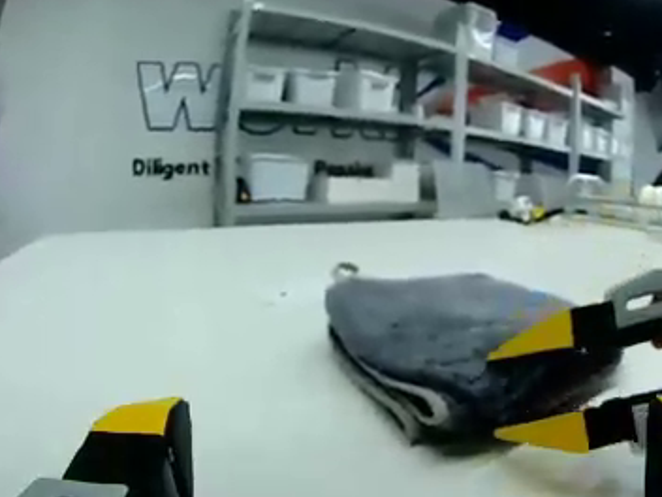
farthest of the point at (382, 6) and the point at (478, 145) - the point at (478, 145)
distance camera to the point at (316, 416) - 0.228 metres
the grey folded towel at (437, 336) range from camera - 0.231 metres
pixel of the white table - (91, 326)
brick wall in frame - N
